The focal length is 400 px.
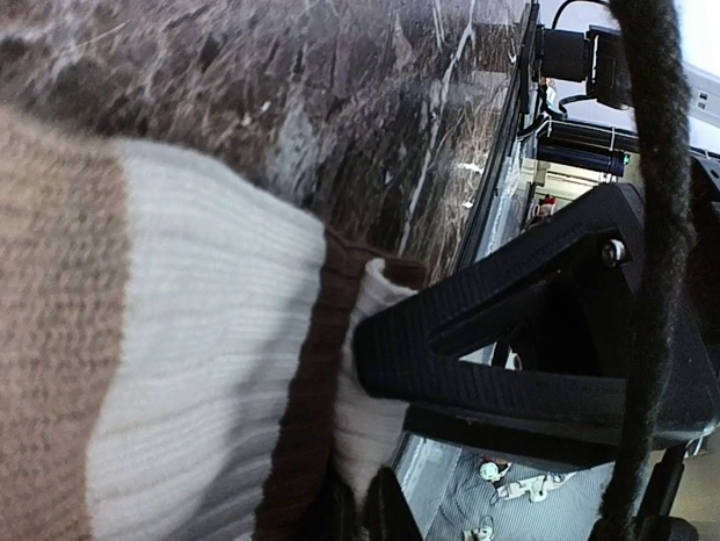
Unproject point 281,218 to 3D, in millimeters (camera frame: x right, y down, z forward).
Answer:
(-13, -8, 63)

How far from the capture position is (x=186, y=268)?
0.148 ft

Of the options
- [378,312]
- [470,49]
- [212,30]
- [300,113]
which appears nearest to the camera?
[212,30]

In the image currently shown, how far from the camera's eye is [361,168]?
0.090 metres

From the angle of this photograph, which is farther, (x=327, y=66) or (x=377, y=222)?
(x=377, y=222)

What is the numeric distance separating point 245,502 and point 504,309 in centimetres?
6.9

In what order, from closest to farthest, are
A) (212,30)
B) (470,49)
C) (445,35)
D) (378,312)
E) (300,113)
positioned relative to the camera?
(212,30), (300,113), (378,312), (445,35), (470,49)

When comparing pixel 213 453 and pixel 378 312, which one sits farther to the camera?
pixel 378 312

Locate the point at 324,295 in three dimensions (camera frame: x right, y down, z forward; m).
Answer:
(-0.007, 0.005, 0.076)

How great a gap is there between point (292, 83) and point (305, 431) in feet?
0.210

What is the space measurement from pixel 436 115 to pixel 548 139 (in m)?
0.708

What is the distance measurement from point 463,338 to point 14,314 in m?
0.082

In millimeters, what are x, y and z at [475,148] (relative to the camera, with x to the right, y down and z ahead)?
(63, -67, 205)

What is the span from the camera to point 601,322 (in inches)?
3.46

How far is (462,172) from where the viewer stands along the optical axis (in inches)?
7.14

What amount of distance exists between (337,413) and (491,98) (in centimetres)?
21.3

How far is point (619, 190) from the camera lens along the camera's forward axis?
8.8 centimetres

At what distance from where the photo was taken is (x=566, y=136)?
68.2 centimetres

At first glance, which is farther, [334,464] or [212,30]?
[334,464]

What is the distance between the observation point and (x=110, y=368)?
0.120 ft

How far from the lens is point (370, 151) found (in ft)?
0.305

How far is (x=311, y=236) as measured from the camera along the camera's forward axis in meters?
0.072

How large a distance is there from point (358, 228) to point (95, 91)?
0.069 metres
